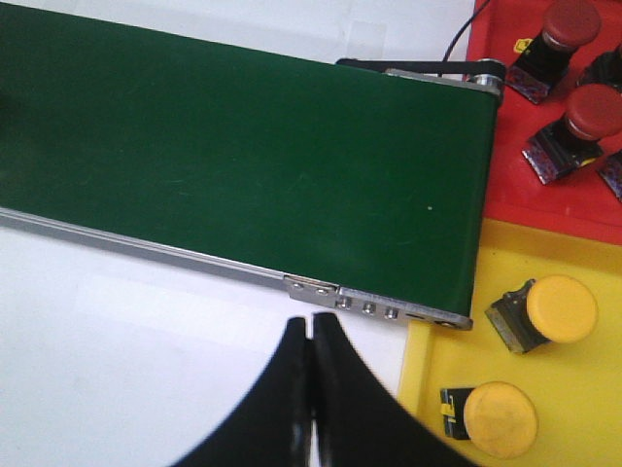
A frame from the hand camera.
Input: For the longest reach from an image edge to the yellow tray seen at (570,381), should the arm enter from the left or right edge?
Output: Left.
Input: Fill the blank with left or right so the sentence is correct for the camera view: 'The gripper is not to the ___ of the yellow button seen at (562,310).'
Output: Right.
